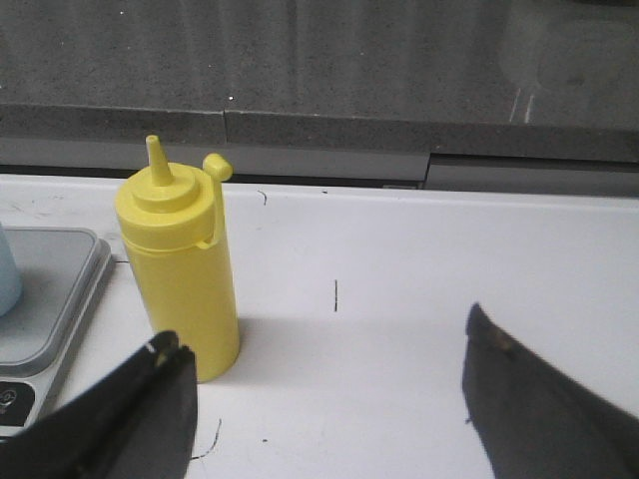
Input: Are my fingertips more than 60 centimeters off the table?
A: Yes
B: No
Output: B
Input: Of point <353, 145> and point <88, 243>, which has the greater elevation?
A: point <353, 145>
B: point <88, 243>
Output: A
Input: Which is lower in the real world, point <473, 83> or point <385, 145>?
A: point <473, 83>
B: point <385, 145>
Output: B
